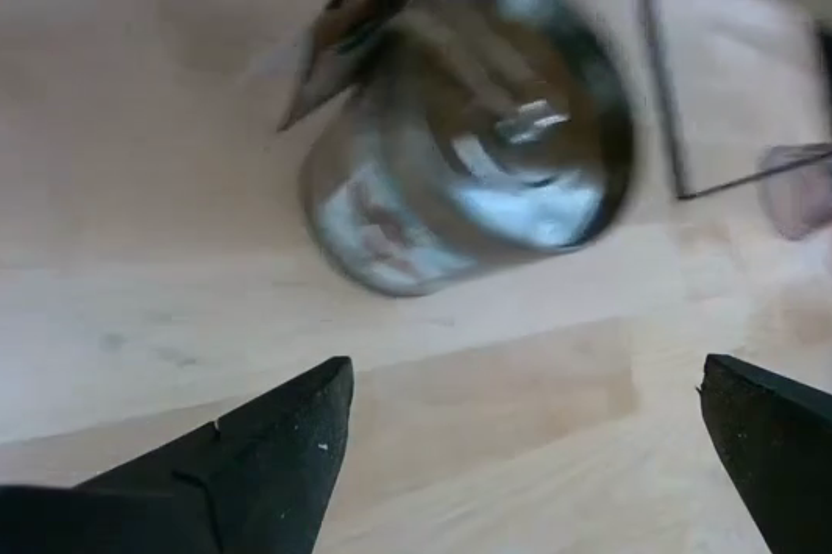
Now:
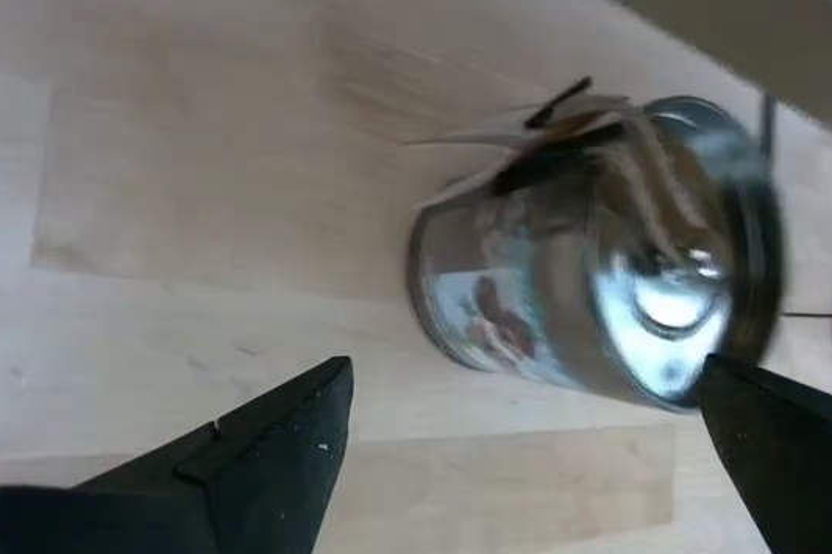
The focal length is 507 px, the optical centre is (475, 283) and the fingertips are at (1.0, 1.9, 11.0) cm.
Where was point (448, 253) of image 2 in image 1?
[324, 178]
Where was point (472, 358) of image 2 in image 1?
[381, 277]
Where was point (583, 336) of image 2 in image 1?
[443, 200]
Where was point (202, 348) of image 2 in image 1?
[121, 326]
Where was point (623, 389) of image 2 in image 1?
[512, 251]
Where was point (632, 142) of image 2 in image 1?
[426, 0]
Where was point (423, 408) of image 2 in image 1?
[358, 342]
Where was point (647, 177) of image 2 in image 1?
[462, 38]
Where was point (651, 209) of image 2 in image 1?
[476, 72]
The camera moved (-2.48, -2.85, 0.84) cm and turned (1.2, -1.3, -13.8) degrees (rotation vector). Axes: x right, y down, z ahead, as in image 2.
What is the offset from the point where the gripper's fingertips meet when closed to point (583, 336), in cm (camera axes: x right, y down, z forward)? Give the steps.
In image 1: (443, 200)
Lens distortion: small
Without the rotation = (443, 200) rotated by (-1.2, 1.3, 13.8) degrees = (474, 207)
Parallax in y = 207 − 336 = -129 px
Pixels from centre = 207 − 283 = -76 px
Depth = (focal length × move down − pixels from centre × move ahead) / parallax = (507 × (-2.85) − (-76) × 0.84) / (-129) = (-1444.95 − (-63.84)) / (-129) = -1381.11 / (-129) = 10.7 cm
Right of the camera = (x − centre x) × depth / focal length = (583 − 475) × 10.7 / 507 = 2.3 cm
Down from the camera = (y − centre y) × depth / focal length = (336 − 283) × 10.7 / 507 = 1.1 cm
From the fingertips = (right, down, depth) − fingertips = (2.3, 1.1, 10.7) − (1.0, 1.9, 11.0) = (1.3, -0.8, -0.3) cm
Between the fingers? yes
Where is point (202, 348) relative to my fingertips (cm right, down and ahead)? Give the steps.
In image 1: (121, 326)
Lens distortion: small
Without the rotation = (121, 326) rotated by (-1.2, 1.3, 13.8) degrees = (136, 253)
Parallax in y = 253 − 348 = -95 px
Pixels from centre = 253 − 283 = -30 px
Depth = (focal length × move down − pixels from centre × move ahead) / parallax = (507 × (-2.85) − (-30) × 0.84) / (-95) = (-1444.95 − (-25.2)) / (-95) = -1419.75 / (-95) = 14.9 cm
Right of the camera = (x − centre x) × depth / focal length = (202 − 475) × 14.9 / 507 = -8.0 cm
Down from the camera = (y − centre y) × depth / focal length = (348 − 283) × 14.9 / 507 = 1.9 cm
From the fingertips = (right, down, depth) − fingertips = (-8.0, 1.9, 14.9) − (1.0, 1.9, 11.0) = (-9.0, 0.0, 3.9) cm
Between the fingers? no
